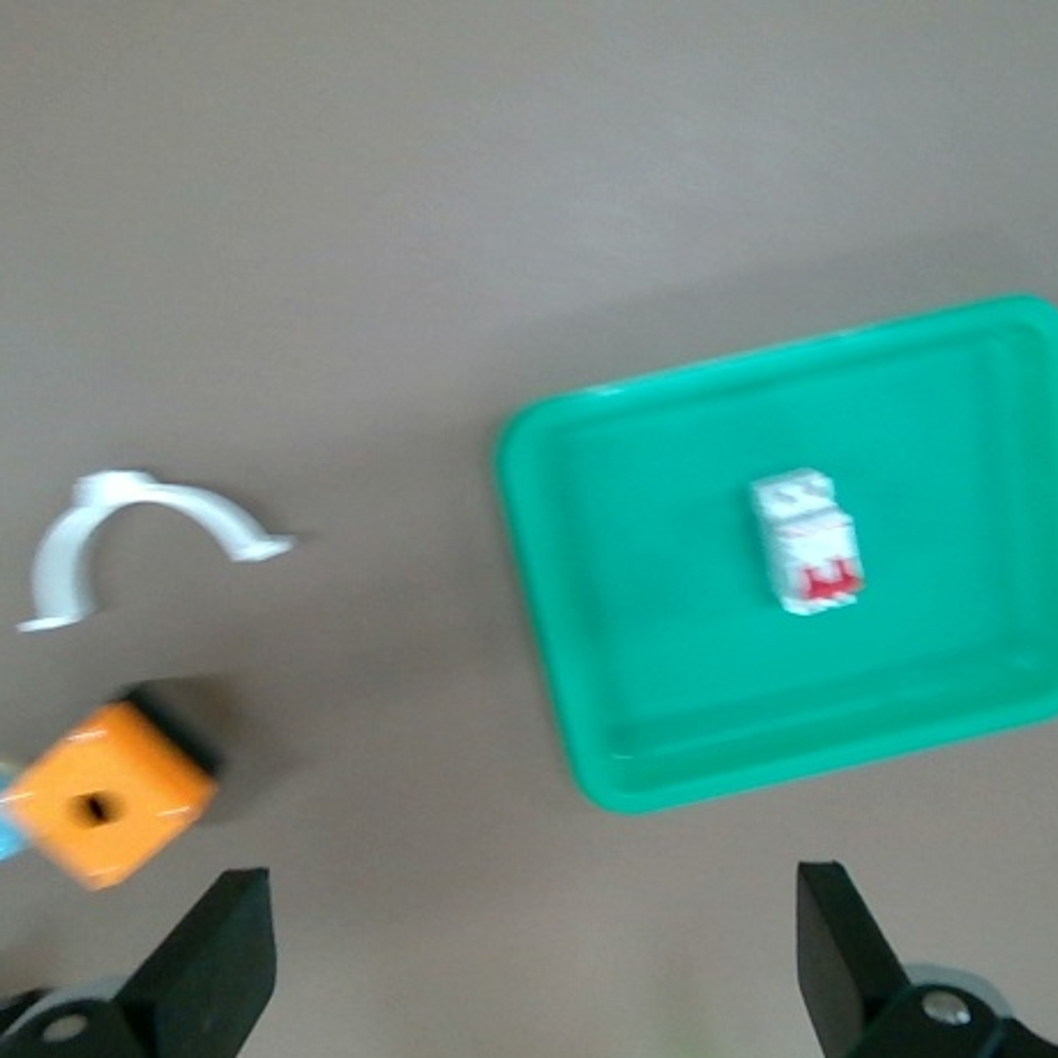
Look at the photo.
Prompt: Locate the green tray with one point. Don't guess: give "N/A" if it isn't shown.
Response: x=542, y=485

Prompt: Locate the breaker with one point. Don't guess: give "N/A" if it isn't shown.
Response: x=807, y=542

